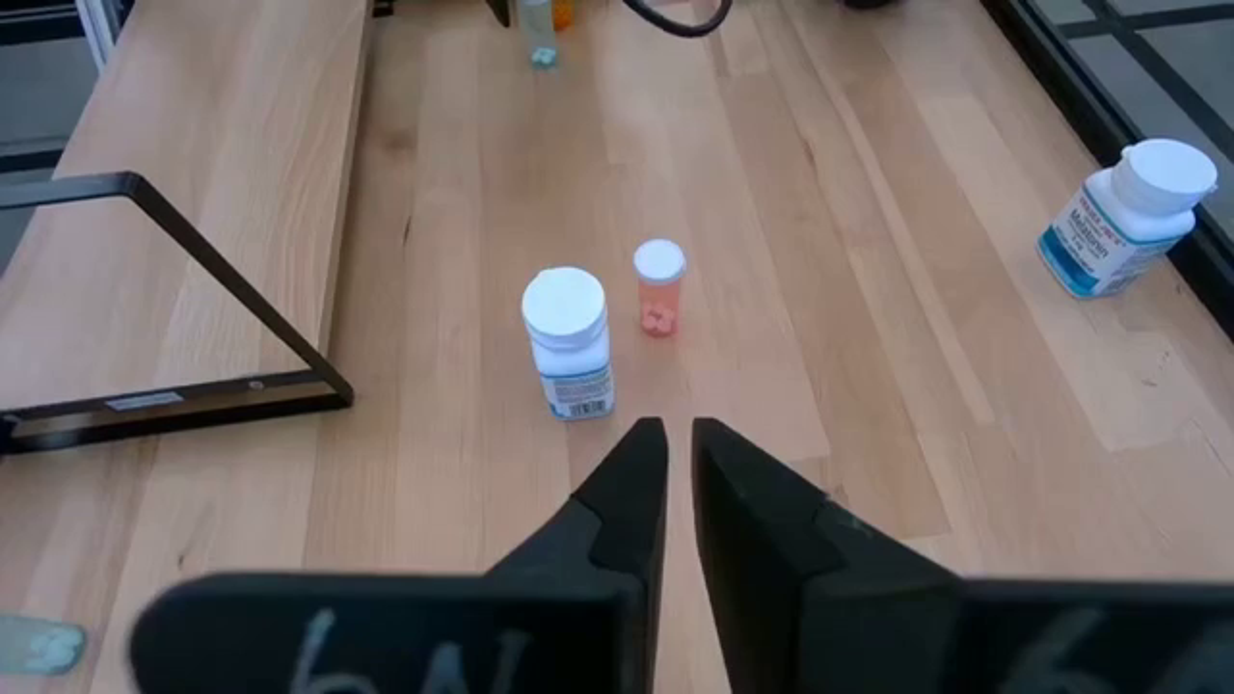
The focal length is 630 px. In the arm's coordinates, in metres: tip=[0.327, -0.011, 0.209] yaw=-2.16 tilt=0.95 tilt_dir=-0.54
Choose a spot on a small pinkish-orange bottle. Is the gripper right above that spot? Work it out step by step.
Small pinkish-orange bottle: at (658, 257)
Spot straight below the gripper: (670, 640)
Gap right in the image: about 0.001 m
Gap up in the image: about 0.174 m
Image right, in the arm's axes = (cos(yaw), sin(yaw)) = (cos(-2.16), sin(-2.16)) = (-0.556, -0.831)
Image up, in the arm's axes = (-sin(yaw), cos(yaw)) = (0.831, -0.556)
Move = gap right * image right + gap up * image up = 0.001 * (-0.556, -0.831) + 0.174 * (0.831, -0.556) = (0.144, -0.098) m
Goal = tip + move = (0.327, -0.011) + (0.144, -0.098) = (0.471, -0.109) m
Distance to move = sqrt(0.144^2 + (-0.098)^2) = 0.174 m
Lined up (within 0.02 m)? 0.174 >= 0.02, so no
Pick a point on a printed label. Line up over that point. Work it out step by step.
Printed label: at (581, 394)
Spot straight below the gripper: (670, 640)
Gap right in the image: about -0.041 m
Gap up in the image: about 0.111 m
Image right, in the arm's axes = (cos(yaw), sin(yaw)) = (cos(-2.16), sin(-2.16)) = (-0.556, -0.831)
Image up, in the arm's axes = (-sin(yaw), cos(yaw)) = (0.831, -0.556)
Move = gap right * image right + gap up * image up = -0.041 * (-0.556, -0.831) + 0.111 * (0.831, -0.556) = (0.115, -0.028) m
Goal = tip + move = (0.327, -0.011) + (0.115, -0.028) = (0.442, -0.039) m
Distance to move = sqrt(0.115^2 + (-0.028)^2) = 0.118 m
Lined up before the move (within 0.02 m)? 0.118 >= 0.02, so no
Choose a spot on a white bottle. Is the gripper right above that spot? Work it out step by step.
White bottle: at (1128, 214)
Spot straight below the gripper: (670, 640)
Gap right in the image: about 0.252 m
Gap up in the image: about 0.195 m
Image right, in the arm's axes = (cos(yaw), sin(yaw)) = (cos(-2.16), sin(-2.16)) = (-0.556, -0.831)
Image up, in the arm's axes = (-sin(yaw), cos(yaw)) = (0.831, -0.556)
Move = gap right * image right + gap up * image up = 0.252 * (-0.556, -0.831) + 0.195 * (0.831, -0.556) = (0.022, -0.318) m
Goal = tip + move = (0.327, -0.011) + (0.022, -0.318) = (0.349, -0.329) m
Distance to move = sqrt(0.022^2 + (-0.318)^2) = 0.319 m
Lined up (within 0.02 m)? 0.319 >= 0.02, so no
